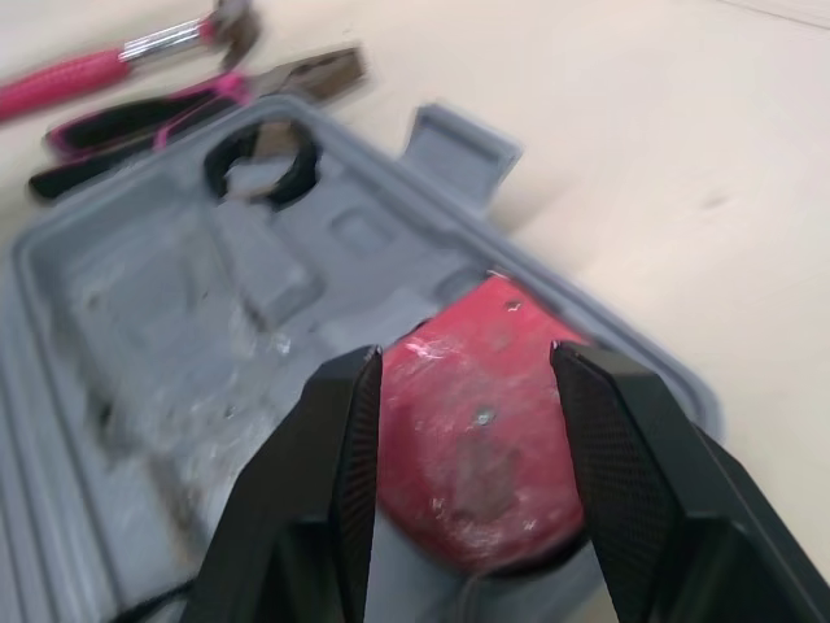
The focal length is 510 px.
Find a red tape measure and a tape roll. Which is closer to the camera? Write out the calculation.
Red tape measure: pixel (480, 441), depth ≈ 10.9 cm
Tape roll: pixel (222, 170), depth ≈ 19.8 cm
Depths: 10.9 < 19.8
Answer: red tape measure
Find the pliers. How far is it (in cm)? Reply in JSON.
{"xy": [170, 112], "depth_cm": 25.1}
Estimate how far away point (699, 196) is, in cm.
17.1
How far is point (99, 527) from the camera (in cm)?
11.6
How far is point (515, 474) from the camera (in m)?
0.102
